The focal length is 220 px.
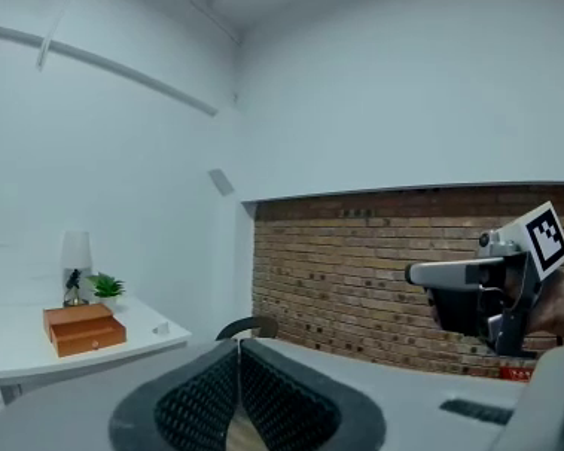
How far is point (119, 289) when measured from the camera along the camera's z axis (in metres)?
0.83

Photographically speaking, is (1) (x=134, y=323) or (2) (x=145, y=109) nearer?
(1) (x=134, y=323)

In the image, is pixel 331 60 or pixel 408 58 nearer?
pixel 408 58

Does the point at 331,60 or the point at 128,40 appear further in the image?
the point at 331,60

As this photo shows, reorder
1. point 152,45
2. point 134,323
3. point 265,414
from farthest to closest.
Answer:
point 152,45
point 134,323
point 265,414

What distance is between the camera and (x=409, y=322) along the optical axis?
3.888ft

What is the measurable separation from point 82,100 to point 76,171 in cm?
42.6

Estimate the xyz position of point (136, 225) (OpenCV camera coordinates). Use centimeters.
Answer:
(-86.0, -0.3, 115.4)

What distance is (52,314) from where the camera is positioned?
521mm

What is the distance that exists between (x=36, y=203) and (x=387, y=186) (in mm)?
1797

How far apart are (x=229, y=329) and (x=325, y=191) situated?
1.10m

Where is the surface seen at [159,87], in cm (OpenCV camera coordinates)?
(-78.8, -96.4, 124.2)

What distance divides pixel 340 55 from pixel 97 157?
5.455 ft

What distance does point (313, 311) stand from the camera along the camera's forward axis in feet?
4.93

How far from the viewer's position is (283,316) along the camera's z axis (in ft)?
5.32

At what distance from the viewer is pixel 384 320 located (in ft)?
4.14

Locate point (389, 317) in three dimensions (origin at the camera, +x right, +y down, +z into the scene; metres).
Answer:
(0.642, 0.530, 1.249)

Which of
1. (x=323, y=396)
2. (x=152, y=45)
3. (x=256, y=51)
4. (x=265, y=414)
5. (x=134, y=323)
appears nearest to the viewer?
(x=323, y=396)

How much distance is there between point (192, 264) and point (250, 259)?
1.590 feet

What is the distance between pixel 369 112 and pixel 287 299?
1.34 meters

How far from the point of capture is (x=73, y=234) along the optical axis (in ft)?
2.48

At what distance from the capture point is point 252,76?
1.74 meters

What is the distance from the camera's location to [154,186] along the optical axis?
1256mm
